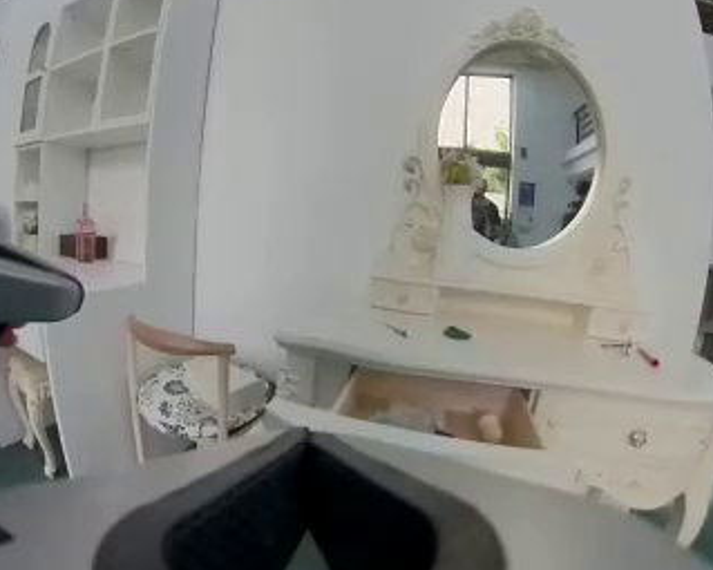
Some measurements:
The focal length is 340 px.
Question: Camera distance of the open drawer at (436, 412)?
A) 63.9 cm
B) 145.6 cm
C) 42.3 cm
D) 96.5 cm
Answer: A)

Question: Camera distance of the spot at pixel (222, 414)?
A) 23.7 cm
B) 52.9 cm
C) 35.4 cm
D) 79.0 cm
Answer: D)

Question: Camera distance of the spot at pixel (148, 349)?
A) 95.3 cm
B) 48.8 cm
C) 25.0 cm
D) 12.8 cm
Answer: A)

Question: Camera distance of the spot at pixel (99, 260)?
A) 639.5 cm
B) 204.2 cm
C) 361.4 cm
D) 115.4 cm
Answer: D)

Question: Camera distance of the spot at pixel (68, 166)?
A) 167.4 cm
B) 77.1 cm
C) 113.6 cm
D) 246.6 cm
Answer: C)

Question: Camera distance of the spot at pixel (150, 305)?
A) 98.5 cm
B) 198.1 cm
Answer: A)

